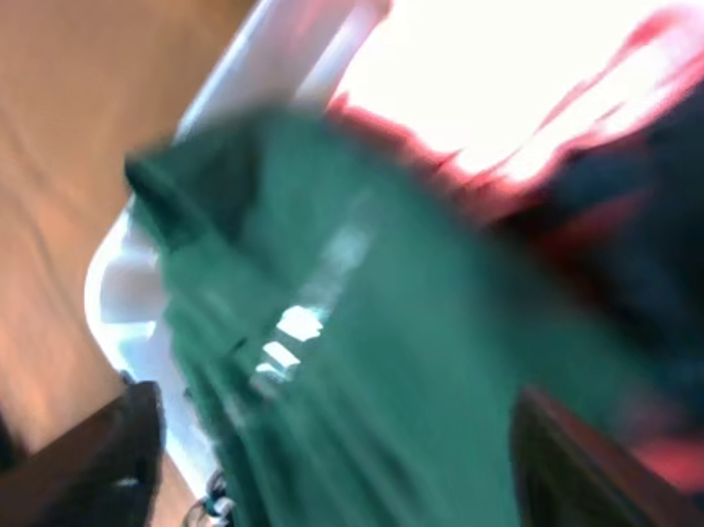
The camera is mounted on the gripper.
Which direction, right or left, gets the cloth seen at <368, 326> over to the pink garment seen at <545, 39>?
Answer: Right.
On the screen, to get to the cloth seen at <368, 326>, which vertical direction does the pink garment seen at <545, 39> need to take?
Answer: Down.
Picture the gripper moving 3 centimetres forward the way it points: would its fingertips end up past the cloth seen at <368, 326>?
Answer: No.
